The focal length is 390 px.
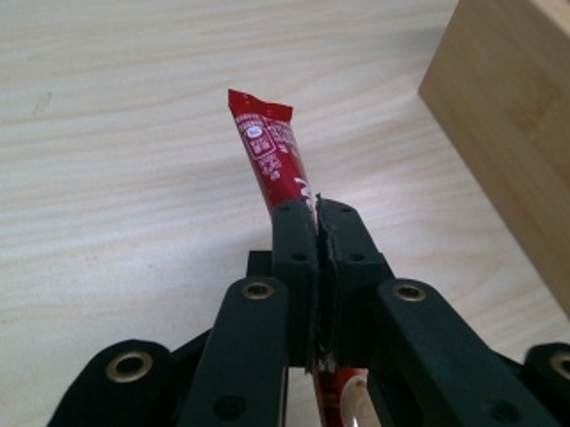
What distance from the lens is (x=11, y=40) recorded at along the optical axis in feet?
0.734

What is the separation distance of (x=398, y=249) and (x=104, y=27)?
0.217 m

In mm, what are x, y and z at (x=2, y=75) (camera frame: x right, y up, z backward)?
(-155, 76, -208)

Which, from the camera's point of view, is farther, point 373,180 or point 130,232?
point 373,180

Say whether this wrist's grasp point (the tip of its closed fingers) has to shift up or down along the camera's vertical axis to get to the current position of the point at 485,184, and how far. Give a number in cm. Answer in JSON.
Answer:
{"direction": "up", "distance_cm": 2.2}

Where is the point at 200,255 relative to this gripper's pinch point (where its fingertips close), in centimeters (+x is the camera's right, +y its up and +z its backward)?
(-4.3, -1.0, -4.7)

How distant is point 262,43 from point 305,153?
3.55 inches

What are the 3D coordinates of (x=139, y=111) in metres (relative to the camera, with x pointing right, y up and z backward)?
(-0.076, 0.053, -0.200)

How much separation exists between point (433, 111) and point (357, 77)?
0.157ft

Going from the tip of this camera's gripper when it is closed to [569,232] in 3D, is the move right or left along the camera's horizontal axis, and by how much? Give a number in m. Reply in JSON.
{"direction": "right", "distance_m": 0.101}

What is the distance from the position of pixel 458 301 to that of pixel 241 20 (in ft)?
0.685

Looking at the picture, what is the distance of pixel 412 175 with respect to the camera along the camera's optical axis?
190mm

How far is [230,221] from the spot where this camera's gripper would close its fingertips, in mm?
65

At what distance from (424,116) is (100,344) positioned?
19.0 centimetres

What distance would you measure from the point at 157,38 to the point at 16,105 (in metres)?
0.088

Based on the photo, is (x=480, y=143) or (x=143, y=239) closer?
(x=143, y=239)

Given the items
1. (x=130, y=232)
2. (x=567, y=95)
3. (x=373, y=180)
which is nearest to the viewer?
(x=567, y=95)

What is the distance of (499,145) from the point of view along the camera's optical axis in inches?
6.76

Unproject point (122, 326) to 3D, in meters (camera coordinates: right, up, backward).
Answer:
(-0.061, -0.042, -0.143)

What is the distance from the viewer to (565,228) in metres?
0.149

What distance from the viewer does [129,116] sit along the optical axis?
0.650 feet

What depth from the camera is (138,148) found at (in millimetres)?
188

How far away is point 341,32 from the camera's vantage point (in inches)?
9.77

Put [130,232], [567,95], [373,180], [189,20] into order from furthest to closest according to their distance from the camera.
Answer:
[189,20] > [373,180] > [130,232] > [567,95]

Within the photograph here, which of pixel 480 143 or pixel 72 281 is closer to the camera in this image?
pixel 72 281

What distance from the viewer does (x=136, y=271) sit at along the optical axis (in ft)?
0.508

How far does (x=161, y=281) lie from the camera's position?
15.3cm
